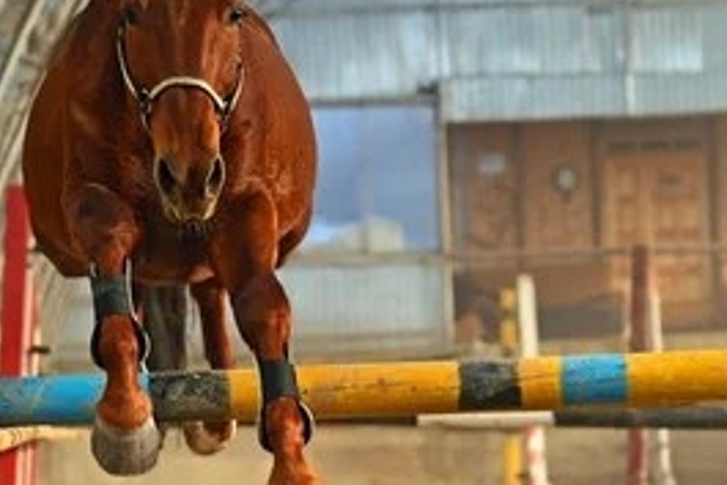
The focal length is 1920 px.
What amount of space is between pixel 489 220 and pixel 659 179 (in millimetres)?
2940

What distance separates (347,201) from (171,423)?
1046 inches

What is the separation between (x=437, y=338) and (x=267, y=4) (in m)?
6.33

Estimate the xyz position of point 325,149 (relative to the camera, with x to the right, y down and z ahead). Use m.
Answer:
(-0.63, -1.53, 31.37)

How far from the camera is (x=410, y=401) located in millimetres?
4451

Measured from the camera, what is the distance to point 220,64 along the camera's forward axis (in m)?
4.17

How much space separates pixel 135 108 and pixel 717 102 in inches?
1088

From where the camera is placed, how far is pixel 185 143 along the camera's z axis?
158 inches

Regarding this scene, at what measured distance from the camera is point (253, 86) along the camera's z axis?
14.8 feet

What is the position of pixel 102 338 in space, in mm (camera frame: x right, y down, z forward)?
(-563, 207, 4137)

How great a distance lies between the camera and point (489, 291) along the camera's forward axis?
31.1 m

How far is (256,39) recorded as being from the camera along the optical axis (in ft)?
15.6

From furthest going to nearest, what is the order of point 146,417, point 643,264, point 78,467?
point 78,467 > point 643,264 > point 146,417

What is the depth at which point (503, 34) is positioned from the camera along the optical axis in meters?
31.5

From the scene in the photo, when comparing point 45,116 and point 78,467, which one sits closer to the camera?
point 45,116

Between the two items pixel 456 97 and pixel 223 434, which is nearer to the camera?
pixel 223 434

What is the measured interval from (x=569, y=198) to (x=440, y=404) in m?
27.4

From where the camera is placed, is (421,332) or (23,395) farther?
(421,332)

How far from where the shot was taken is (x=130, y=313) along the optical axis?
4.17m

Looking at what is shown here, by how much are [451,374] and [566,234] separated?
89.6 feet

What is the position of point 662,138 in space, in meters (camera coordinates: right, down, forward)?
(4.95, -1.73, 31.73)

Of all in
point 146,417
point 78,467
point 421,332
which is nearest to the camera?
point 146,417

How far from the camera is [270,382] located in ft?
13.9
